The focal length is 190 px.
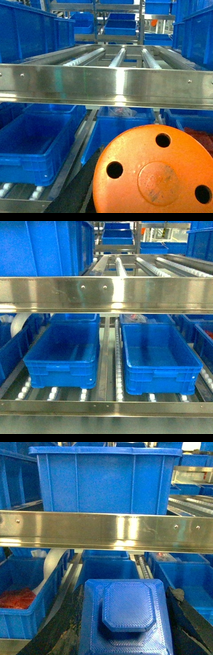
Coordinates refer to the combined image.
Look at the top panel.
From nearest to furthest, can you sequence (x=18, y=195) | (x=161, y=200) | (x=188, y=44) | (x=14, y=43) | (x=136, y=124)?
(x=161, y=200) < (x=14, y=43) < (x=188, y=44) < (x=18, y=195) < (x=136, y=124)

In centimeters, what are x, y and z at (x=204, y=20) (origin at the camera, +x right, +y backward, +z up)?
(29.6, -55.7, 25.9)

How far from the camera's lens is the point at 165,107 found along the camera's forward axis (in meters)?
0.481

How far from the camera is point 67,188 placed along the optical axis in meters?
0.070

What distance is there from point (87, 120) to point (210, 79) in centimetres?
105.3

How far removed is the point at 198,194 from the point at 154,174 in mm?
17

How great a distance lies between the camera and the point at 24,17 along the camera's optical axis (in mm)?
640

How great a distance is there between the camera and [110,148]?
0.070 metres

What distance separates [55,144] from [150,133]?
0.861 metres

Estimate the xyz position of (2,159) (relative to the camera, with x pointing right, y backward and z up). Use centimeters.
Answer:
(-41.0, -79.9, -21.1)

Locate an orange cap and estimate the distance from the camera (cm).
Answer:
(159, 180), 6.2 cm

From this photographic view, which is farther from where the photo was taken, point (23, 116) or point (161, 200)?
point (23, 116)

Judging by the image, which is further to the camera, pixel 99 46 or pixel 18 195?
pixel 99 46

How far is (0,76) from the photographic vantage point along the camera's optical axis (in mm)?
503

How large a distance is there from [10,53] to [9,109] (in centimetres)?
84.0

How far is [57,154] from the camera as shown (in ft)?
3.001

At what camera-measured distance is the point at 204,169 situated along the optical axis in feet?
0.206

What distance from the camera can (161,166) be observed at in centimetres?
6.3
